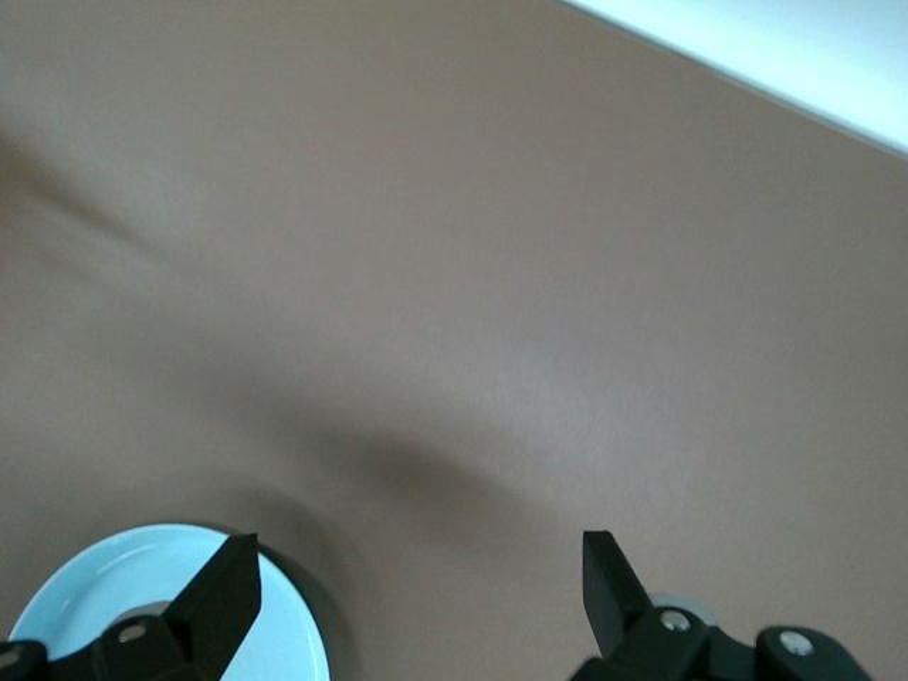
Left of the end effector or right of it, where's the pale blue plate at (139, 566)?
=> left
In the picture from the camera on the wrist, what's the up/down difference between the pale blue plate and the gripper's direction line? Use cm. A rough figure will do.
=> down by 9
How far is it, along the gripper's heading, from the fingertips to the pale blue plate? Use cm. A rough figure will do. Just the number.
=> 15
